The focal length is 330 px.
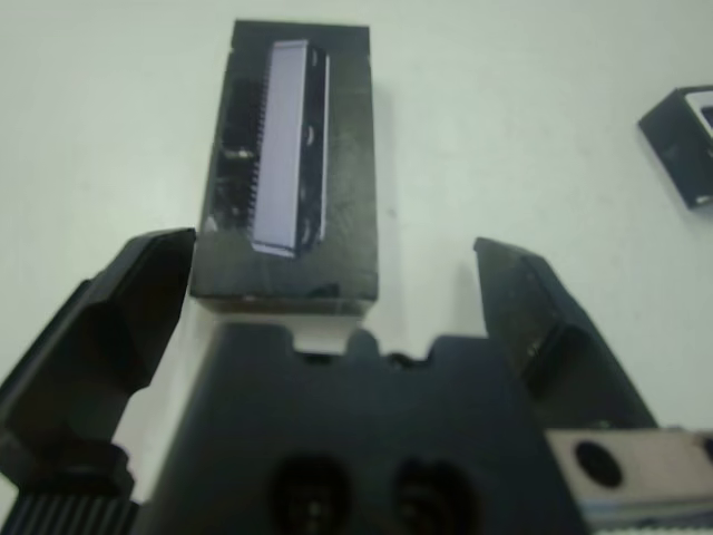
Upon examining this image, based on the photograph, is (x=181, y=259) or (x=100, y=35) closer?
(x=181, y=259)

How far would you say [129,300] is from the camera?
0.08 meters

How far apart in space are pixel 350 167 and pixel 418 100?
67 mm

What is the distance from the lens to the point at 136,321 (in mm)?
82

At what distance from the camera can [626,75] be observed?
16.1cm

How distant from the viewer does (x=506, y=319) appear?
9.4cm

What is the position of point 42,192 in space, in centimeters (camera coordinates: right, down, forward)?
(-11.4, -3.0, 12.6)

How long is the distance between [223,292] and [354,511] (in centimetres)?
6.9

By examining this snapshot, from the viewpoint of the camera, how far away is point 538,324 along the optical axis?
0.264 feet

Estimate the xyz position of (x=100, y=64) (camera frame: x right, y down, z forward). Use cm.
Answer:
(-10.8, -9.4, 14.8)

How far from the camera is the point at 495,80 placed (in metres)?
0.15

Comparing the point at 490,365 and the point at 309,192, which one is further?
the point at 309,192

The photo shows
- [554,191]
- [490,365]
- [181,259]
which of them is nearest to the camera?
[490,365]

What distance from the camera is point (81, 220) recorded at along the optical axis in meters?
0.12

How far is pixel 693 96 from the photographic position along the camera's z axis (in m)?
0.13

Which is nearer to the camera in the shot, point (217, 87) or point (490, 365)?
point (490, 365)

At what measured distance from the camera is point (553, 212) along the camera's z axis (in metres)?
0.14

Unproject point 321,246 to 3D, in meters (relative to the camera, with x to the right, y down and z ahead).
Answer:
(-0.005, -0.007, 0.099)

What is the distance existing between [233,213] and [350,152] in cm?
4.4

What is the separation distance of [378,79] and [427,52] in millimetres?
30

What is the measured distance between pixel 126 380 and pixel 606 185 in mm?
190

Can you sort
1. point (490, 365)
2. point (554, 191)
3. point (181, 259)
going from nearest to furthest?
point (490, 365) < point (181, 259) < point (554, 191)

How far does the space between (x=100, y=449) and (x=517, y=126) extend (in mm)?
182
